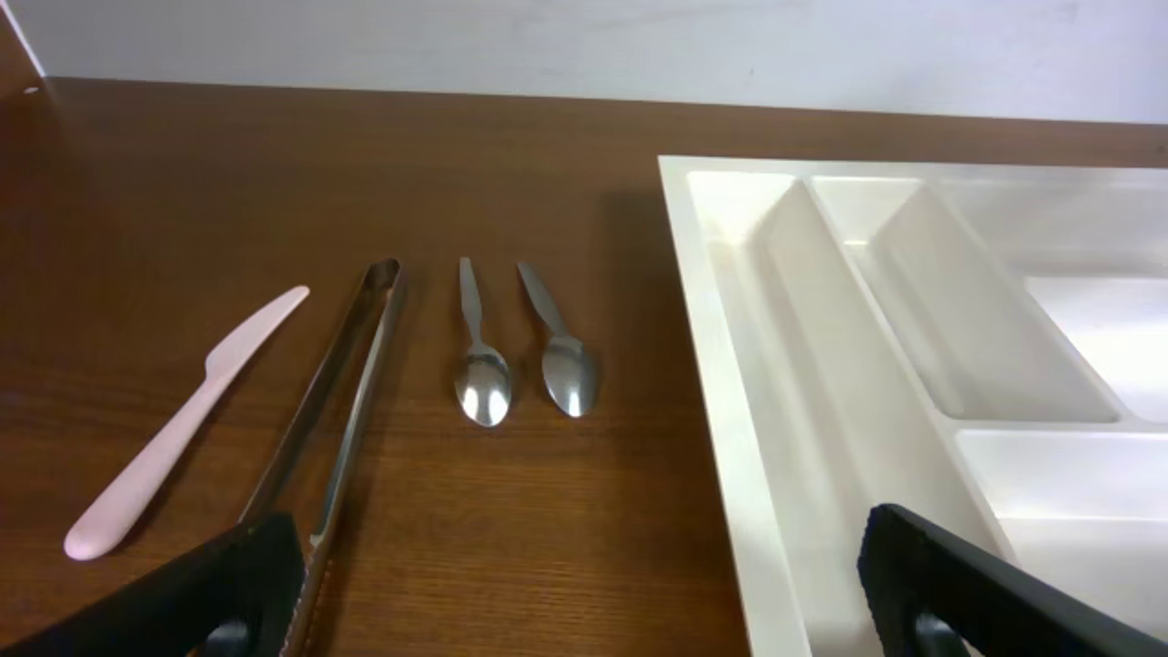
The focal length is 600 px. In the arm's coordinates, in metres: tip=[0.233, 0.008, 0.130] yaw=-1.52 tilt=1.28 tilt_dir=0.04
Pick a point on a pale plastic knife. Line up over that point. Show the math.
Pale plastic knife: pixel (103, 526)
Where the gripper would land: below the picture
Offset right in the picture ≈ -0.191 m
Offset up in the picture ≈ 0.073 m
Picture right, in the arm's axes = (cos(yaw), sin(yaw)) = (cos(-1.52), sin(-1.52)) = (0.051, -0.999)
Picture up, in the arm's axes = (-sin(yaw), cos(yaw)) = (0.999, 0.051)
Move = offset right × picture right + offset up × picture up = -0.191 × (0.051, -0.999) + 0.073 × (0.999, 0.051) = (0.063, 0.195) m
Goal = tip + move = (0.233, 0.008) + (0.063, 0.195) = (0.296, 0.203) m
Distance to move = √(0.063² + 0.195²) = 0.205 m
Lined up before the move (within 0.02 m)? 0.205 ≥ 0.02, so no
